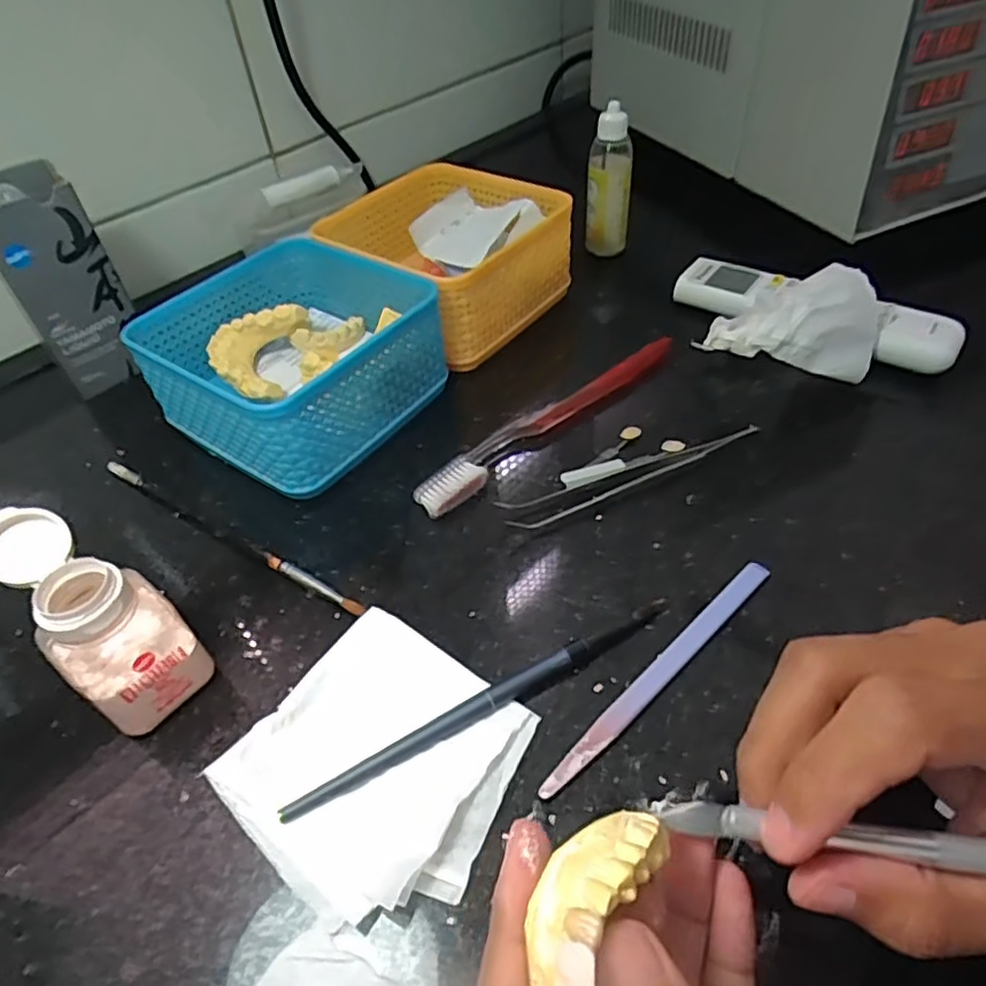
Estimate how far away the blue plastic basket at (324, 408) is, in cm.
37.9
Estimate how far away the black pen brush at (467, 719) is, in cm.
25.8
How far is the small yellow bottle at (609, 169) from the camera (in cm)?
50.6
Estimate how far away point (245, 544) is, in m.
0.326
